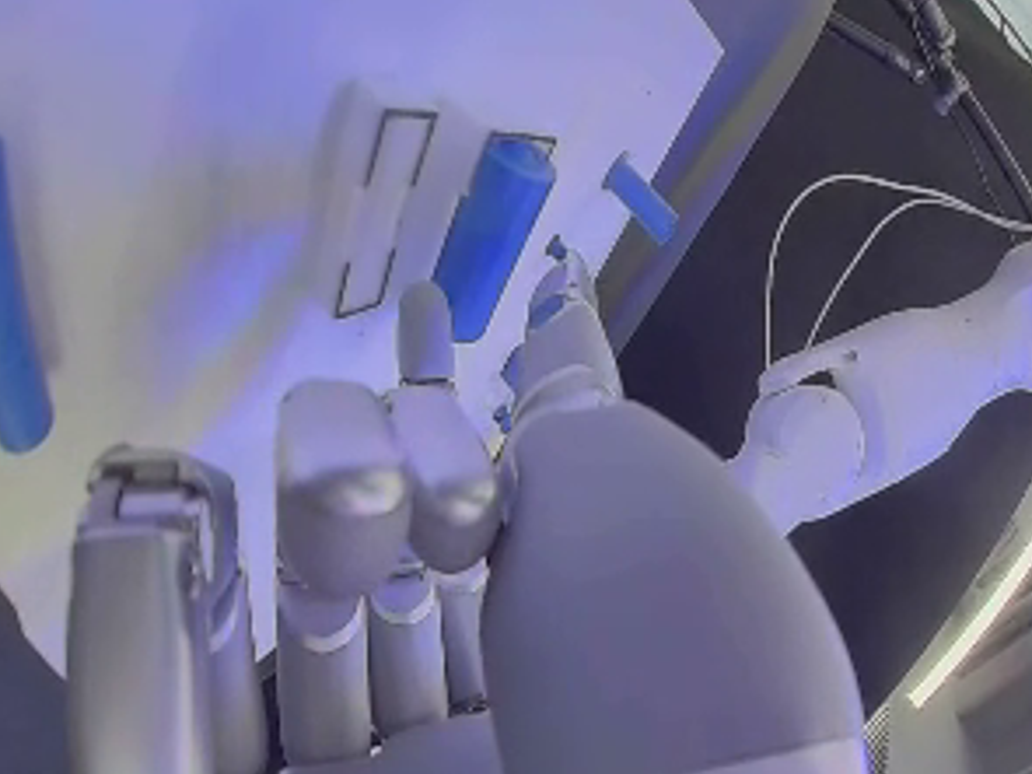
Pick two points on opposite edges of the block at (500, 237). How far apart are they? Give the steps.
Actual size: about 2.3 cm
Edge pixels: (457, 218), (524, 248)
Size in the image = sqrt((524 - 457)^2 + (248 - 218)^2) = 73 px
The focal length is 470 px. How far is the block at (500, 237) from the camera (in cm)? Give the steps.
Distance from the camera = focal length * actual size / size in the image = 470 * 2.3 / 73 = 14.8 cm
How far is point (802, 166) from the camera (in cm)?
57.4
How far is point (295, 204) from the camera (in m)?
0.106
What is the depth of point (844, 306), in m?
0.586
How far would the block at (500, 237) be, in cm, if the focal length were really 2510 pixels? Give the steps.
Distance from the camera = focal length * actual size / size in the image = 2510 * 2.3 / 73 = 79.1 cm
